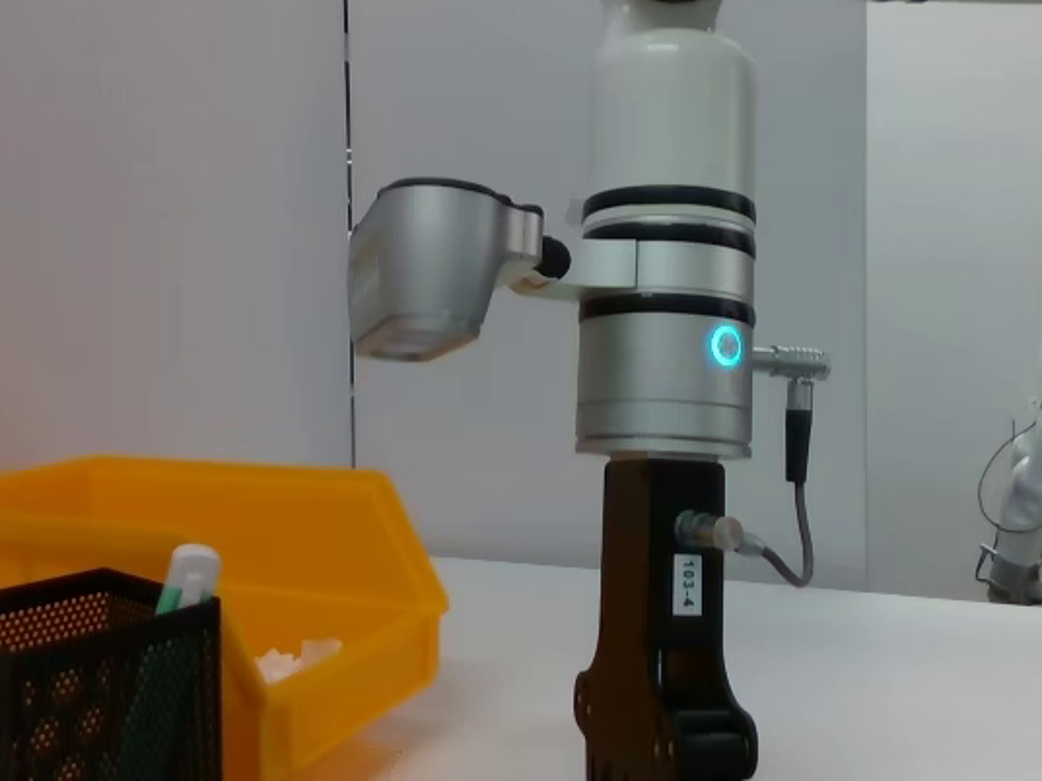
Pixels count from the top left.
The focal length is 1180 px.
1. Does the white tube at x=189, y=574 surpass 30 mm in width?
no
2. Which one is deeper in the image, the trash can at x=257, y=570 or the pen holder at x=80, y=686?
the trash can
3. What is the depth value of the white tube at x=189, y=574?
386 mm
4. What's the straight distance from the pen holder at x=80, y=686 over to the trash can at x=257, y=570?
239 mm
